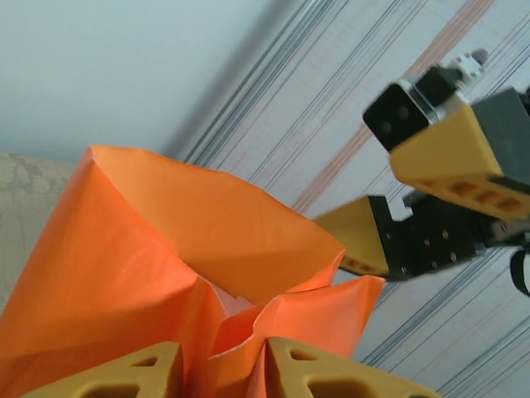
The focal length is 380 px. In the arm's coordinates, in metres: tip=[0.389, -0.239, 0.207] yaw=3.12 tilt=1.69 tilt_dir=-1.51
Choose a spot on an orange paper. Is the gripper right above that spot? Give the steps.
Orange paper: pixel (151, 292)
Where the gripper would land: (221, 355)
Gap right in the picture ≈ -0.021 m
Gap up in the picture ≈ 0.018 m
Picture right, in the arm's axes = (cos(yaw), sin(yaw)) = (cos(3.12), sin(3.12)) = (-1.000, 0.022)
Picture up, in the arm's axes = (-sin(yaw), cos(yaw)) = (-0.022, -1.000)
Move = gap right * picture right + gap up * picture up = -0.021 * (-1.000, 0.022) + 0.018 * (-0.022, -1.000) = (0.021, -0.018) m
Goal = tip + move = (0.389, -0.239) + (0.021, -0.018) = (0.410, -0.257) m
Distance to move = sqrt(0.021^2 + (-0.018)^2) = 0.028 m
Lined up (within 0.02 m)? 0.028 >= 0.02, so no
